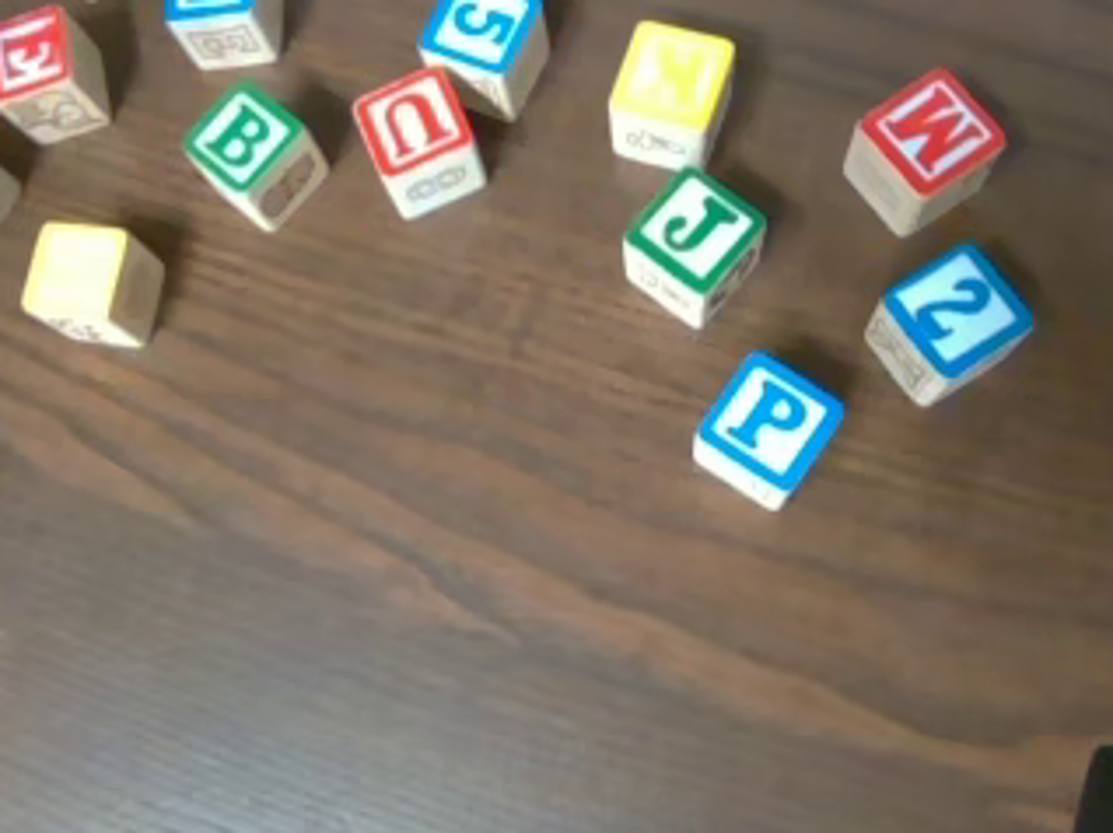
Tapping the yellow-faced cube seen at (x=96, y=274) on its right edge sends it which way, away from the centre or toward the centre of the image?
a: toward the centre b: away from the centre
b
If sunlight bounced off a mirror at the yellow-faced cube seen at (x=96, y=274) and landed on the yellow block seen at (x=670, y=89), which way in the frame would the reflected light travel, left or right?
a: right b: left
a
